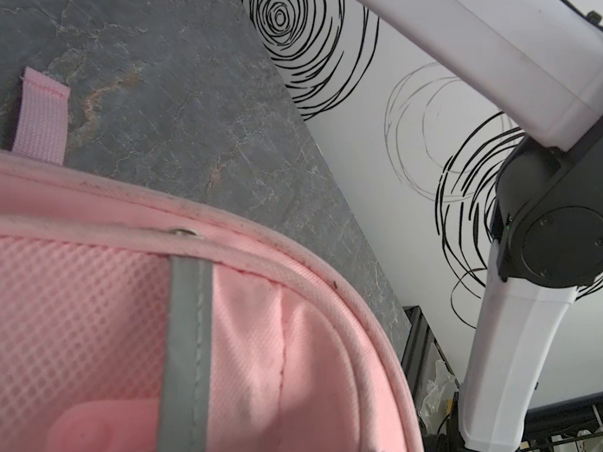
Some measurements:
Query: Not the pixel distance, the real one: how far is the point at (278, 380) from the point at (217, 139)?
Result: Somewhere around 0.36 metres.
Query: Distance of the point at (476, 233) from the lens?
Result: 0.62 metres.
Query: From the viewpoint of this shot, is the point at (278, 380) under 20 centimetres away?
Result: yes
